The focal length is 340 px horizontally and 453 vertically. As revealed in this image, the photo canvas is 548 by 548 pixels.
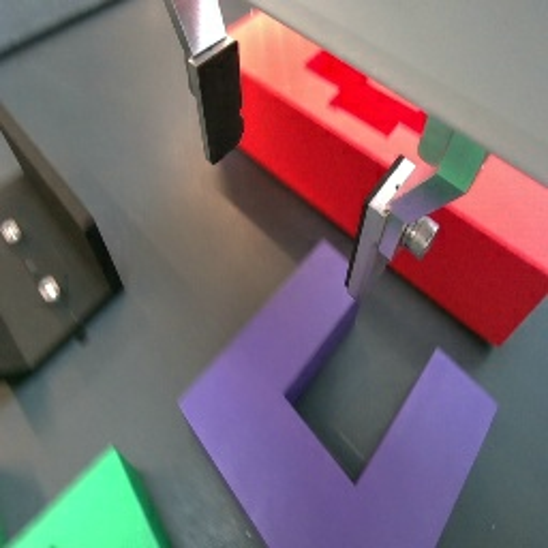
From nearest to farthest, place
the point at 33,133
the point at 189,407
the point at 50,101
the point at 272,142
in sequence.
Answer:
the point at 189,407
the point at 272,142
the point at 33,133
the point at 50,101

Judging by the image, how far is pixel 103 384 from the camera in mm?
178

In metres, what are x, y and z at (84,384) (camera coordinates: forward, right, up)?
(0.178, -0.099, -0.045)

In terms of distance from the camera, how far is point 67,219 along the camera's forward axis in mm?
182

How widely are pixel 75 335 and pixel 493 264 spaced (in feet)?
0.735

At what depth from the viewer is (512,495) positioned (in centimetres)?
15.6

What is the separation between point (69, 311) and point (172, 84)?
18.9 cm

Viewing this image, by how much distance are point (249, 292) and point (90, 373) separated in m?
0.094

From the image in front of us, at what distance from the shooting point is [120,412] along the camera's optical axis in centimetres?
17.2

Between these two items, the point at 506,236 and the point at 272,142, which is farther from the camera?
the point at 272,142

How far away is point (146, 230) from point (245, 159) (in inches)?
3.37

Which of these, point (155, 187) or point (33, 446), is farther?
point (155, 187)

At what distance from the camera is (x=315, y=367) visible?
0.172 meters

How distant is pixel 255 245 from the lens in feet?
0.729

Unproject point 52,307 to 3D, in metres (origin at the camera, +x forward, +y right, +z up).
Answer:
(0.192, -0.125, -0.015)

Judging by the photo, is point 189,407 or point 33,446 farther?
point 33,446

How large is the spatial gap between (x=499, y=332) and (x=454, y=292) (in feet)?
0.088

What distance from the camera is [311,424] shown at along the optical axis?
17.0 cm

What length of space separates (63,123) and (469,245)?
30.9cm

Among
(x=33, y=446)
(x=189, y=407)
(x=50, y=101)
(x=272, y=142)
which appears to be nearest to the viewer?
(x=189, y=407)

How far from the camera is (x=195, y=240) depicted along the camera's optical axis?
22.3 centimetres

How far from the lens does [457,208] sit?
16.3 cm

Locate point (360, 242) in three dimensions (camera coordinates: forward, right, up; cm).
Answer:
(12.4, 3.4, 0.9)
